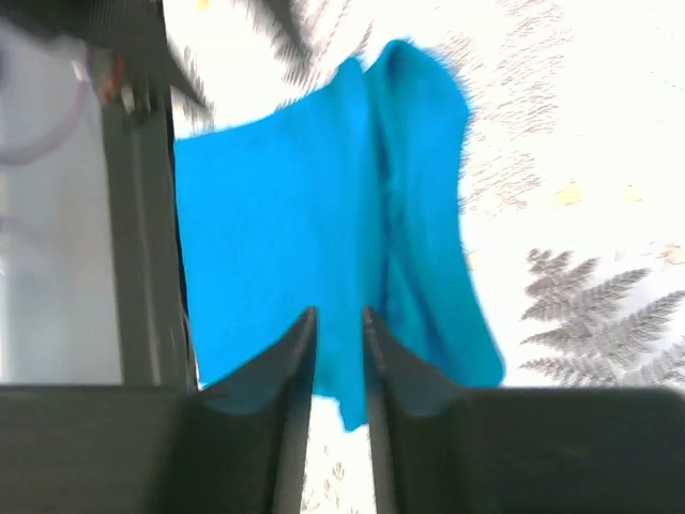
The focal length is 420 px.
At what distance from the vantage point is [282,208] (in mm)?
291

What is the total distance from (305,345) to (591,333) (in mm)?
163

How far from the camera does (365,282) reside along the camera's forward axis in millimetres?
252

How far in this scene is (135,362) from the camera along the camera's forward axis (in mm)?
449

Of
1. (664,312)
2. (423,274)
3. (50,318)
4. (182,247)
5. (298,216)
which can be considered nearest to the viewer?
(664,312)

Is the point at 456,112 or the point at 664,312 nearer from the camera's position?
the point at 664,312

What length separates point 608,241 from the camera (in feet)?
0.65

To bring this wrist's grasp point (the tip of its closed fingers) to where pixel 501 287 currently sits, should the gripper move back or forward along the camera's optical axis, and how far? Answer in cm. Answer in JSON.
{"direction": "forward", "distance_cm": 7.9}

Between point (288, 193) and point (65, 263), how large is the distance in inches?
17.02

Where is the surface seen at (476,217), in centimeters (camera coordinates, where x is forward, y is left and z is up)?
(23.6, -7.5, 2.5)

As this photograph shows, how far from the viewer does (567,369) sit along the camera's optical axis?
208 millimetres

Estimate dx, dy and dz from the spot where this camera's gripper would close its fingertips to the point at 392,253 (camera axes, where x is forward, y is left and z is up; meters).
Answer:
(0.108, -0.031, 0.024)

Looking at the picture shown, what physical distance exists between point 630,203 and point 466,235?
0.261 feet

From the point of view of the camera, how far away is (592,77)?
0.20 meters

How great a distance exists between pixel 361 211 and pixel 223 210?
117mm

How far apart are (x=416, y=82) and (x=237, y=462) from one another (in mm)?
243

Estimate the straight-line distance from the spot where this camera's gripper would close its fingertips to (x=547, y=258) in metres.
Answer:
0.13

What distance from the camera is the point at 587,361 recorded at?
20.3 cm

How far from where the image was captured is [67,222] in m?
0.56

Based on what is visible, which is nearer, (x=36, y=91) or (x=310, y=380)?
(x=310, y=380)

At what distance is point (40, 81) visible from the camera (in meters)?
0.62

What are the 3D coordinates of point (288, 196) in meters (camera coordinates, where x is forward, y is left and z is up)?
(0.289, 0.037, 0.045)

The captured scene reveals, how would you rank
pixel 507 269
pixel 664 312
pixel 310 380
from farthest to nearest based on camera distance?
pixel 507 269
pixel 664 312
pixel 310 380

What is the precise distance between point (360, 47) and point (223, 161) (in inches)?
5.03

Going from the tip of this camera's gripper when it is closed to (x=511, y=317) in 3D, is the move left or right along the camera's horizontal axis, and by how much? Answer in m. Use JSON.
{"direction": "right", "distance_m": 0.092}

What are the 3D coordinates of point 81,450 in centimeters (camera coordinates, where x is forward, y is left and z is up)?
(3.1, 1.9, -1.4)

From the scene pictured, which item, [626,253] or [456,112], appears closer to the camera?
[626,253]
